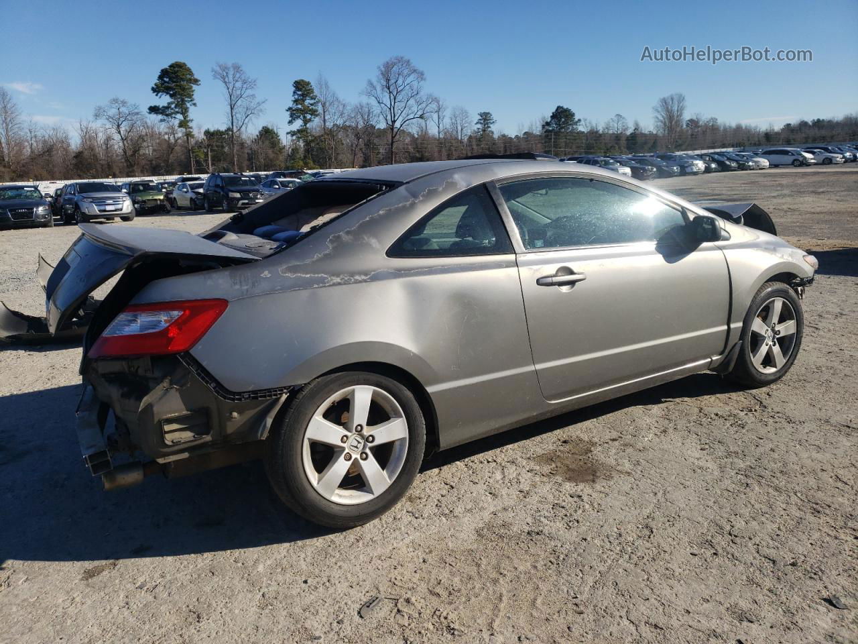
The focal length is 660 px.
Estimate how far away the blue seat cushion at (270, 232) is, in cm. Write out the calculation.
Edges: (253, 230), (287, 230)
True size ≈ 20.5 cm
Apparent size = 287 - 253 = 34 px
Depth = focal length × true size / apparent size = 660 × 20.5 / 34 = 397.9 cm
